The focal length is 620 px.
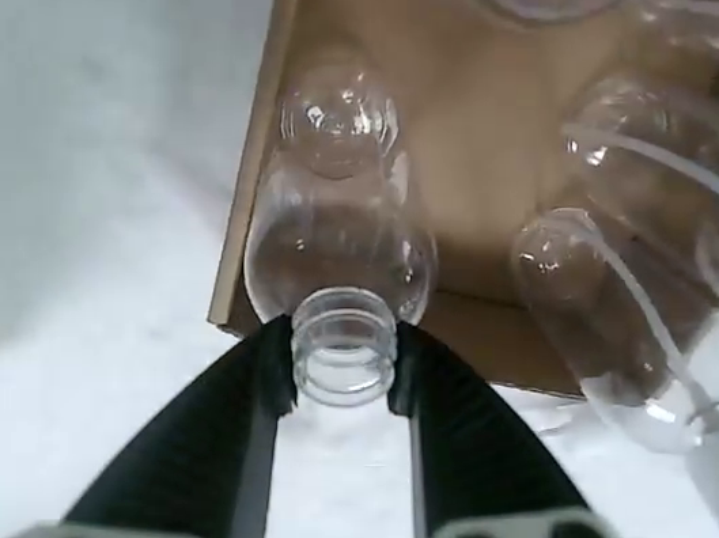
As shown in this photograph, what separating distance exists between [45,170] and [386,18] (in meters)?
0.119

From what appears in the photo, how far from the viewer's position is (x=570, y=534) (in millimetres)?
79

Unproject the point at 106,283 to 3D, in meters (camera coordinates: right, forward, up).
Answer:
(-0.089, 0.217, -0.005)

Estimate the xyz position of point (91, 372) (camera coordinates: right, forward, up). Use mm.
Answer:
(-100, 230, -39)

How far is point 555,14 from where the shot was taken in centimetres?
20.2

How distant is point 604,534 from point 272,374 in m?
0.066

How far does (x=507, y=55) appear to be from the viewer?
0.673 feet

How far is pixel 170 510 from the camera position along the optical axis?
8.5cm

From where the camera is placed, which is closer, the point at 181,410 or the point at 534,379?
the point at 181,410

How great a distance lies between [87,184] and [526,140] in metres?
0.150

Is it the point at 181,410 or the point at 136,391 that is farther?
the point at 136,391

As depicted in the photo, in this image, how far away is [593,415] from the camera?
274 mm

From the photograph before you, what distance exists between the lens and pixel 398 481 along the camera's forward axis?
0.891 ft

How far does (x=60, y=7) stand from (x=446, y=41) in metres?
0.117

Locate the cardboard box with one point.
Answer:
(258, 158)

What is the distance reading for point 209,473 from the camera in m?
0.092

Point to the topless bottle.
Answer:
(339, 245)

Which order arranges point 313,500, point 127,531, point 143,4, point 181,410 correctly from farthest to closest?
point 313,500 > point 143,4 > point 181,410 > point 127,531

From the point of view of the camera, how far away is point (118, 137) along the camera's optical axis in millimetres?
199
